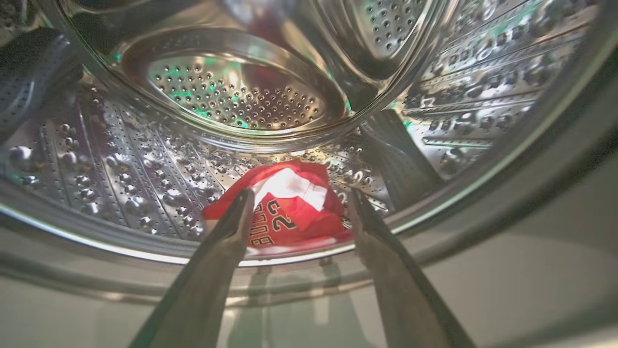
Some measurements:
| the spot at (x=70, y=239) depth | 149 millimetres |
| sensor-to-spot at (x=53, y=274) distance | 130 millimetres |
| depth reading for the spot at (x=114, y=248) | 166 millimetres |
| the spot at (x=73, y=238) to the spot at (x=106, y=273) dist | 32 millimetres |
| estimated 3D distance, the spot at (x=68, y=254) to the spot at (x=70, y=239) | 10 millimetres |
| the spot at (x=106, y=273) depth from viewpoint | 153 millimetres |
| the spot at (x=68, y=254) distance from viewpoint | 143 millimetres |
